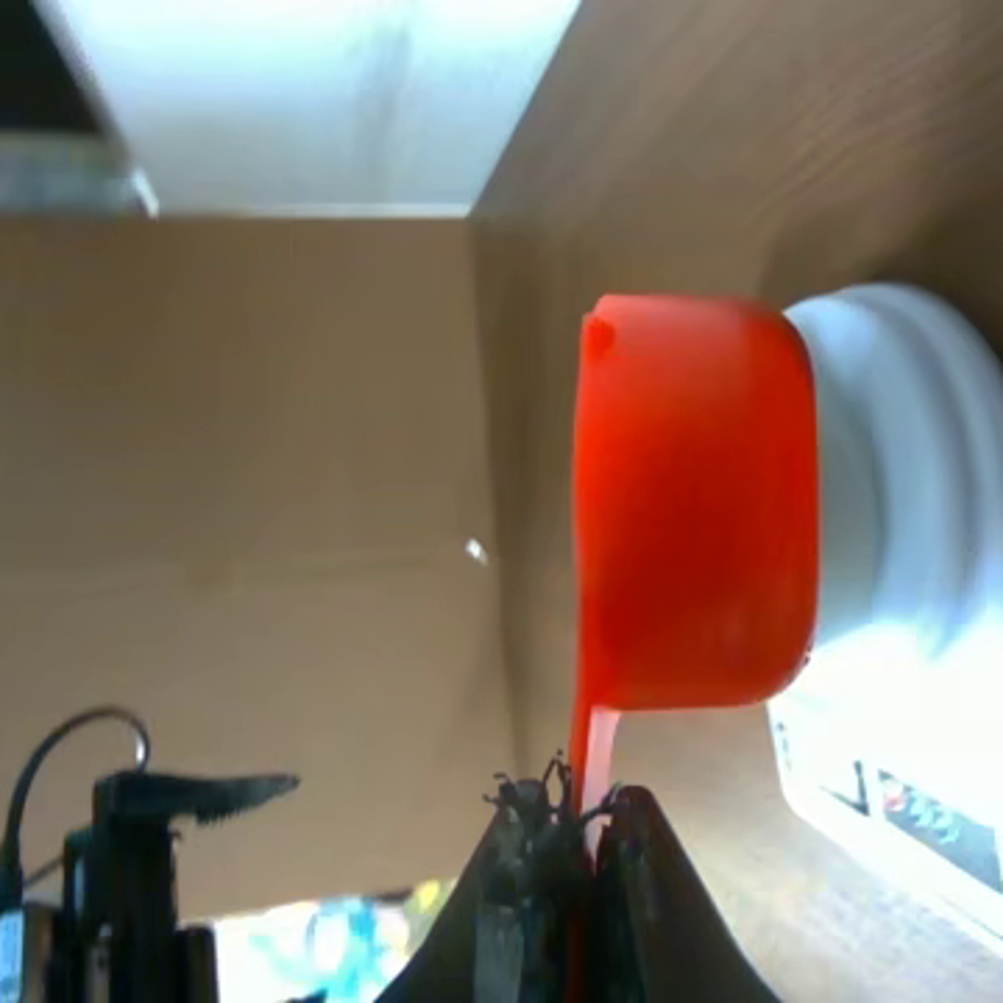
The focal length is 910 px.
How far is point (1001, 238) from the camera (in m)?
0.287
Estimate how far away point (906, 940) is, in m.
0.364
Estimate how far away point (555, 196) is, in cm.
75.8
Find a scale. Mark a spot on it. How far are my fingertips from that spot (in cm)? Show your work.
Where the fingertips would meet: at (595, 832), depth ≈ 9.5 cm
Scale: at (912, 709), depth ≈ 31.2 cm
Forward = object depth - fingertip depth = 31.2 - 9.5 = 21.7 cm
Right of the fingertips ≈ 10.9 cm
Down from the fingertips ≈ 3.7 cm
Distance = √(forward² + right² + down²) = √(21.7² + 10.9² + 3.7²) = 24.6 cm
